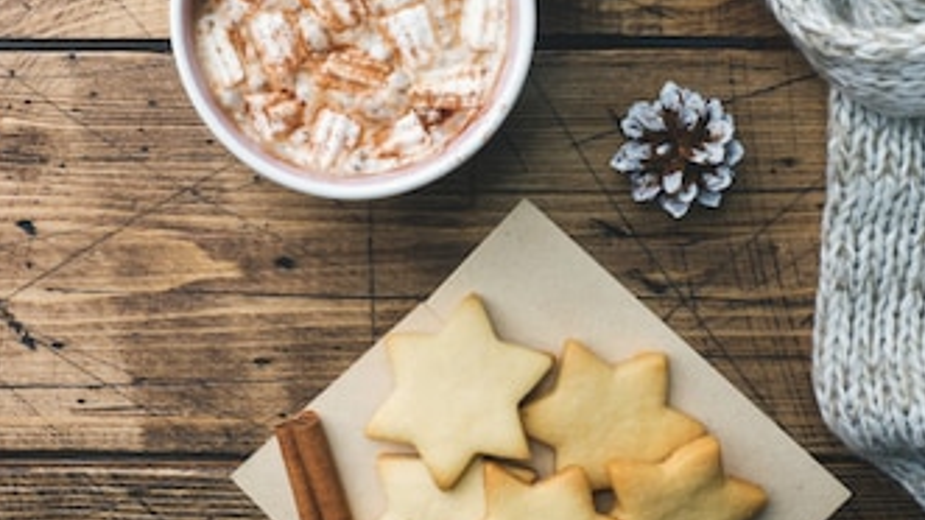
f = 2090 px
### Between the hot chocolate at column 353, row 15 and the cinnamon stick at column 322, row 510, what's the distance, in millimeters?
140

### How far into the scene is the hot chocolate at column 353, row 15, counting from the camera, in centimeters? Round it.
56

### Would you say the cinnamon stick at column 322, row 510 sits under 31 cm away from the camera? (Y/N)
N

